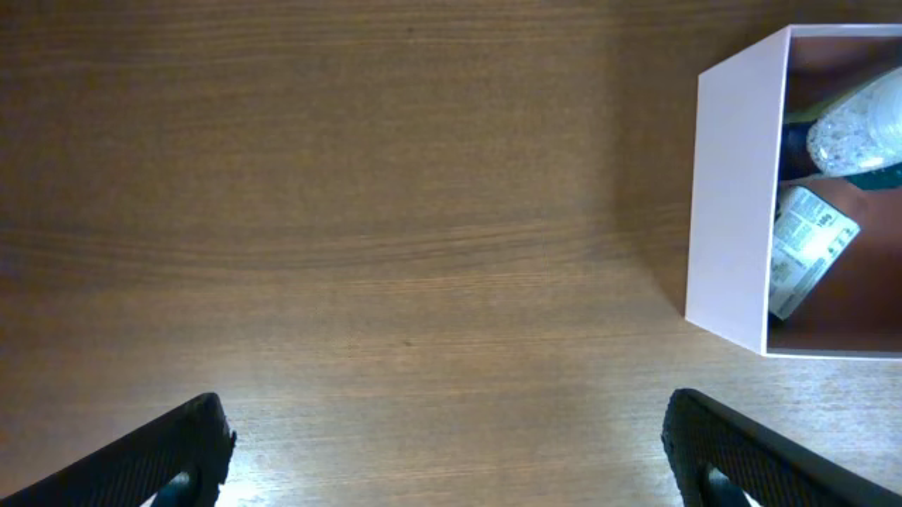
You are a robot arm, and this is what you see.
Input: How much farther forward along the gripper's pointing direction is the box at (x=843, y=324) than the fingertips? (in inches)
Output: It's 8.8 inches.
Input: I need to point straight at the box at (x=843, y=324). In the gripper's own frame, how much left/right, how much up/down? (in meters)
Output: Move 0.305 meters right and 0.133 meters down.
